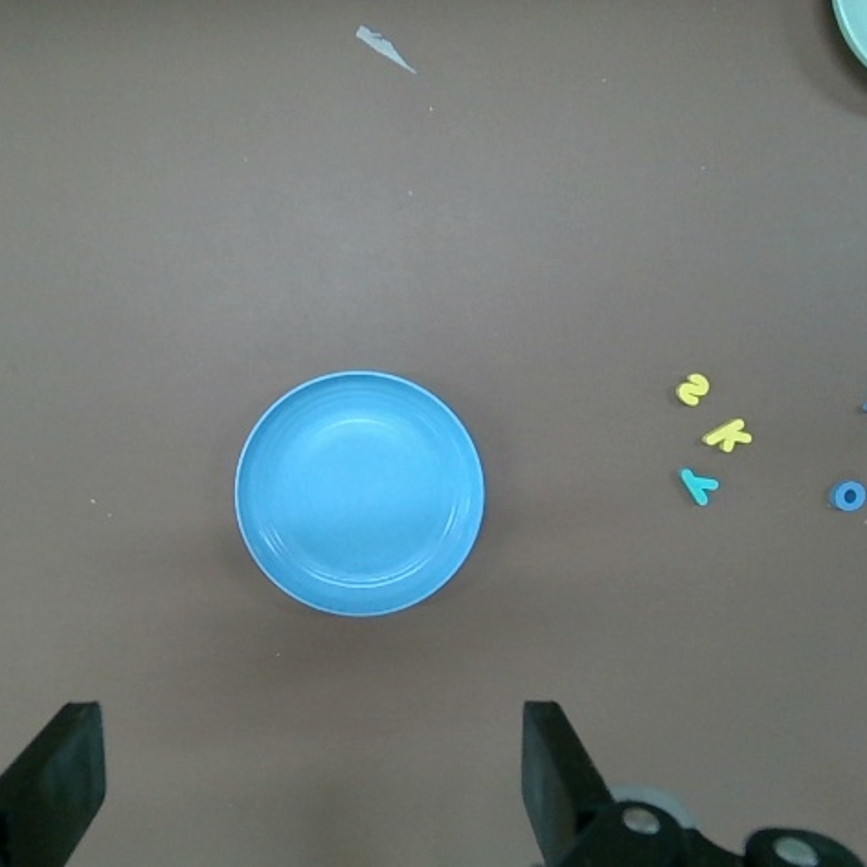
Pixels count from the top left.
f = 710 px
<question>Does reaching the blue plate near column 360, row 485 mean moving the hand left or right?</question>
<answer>Going by the photo, right.</answer>
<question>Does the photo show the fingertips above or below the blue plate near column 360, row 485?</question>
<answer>The fingertips appear below the blue plate near column 360, row 485 in the photo.</answer>
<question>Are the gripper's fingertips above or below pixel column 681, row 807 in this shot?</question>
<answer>In the shot, the gripper's fingertips are above pixel column 681, row 807.</answer>
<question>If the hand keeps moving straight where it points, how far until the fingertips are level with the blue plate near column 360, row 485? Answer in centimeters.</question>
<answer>Close to 41.9 cm.</answer>
